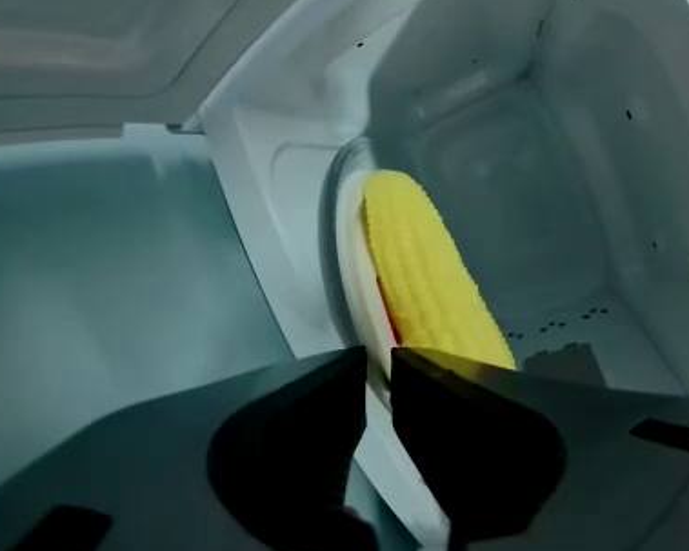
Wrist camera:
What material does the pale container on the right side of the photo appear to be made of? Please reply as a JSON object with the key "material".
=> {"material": "plastic"}
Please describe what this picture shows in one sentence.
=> A wrist-mounted camera looks past two dark gripper fingers at a yellow object resembling an ear of corn, which lies beside a white curved rim in a pale plastic container.
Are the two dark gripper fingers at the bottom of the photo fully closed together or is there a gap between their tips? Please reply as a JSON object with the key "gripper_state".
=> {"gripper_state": "gap between the tips"}
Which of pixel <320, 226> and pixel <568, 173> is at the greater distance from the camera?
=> pixel <568, 173>
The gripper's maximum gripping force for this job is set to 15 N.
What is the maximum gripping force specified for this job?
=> The maximum gripping force is 15 N.
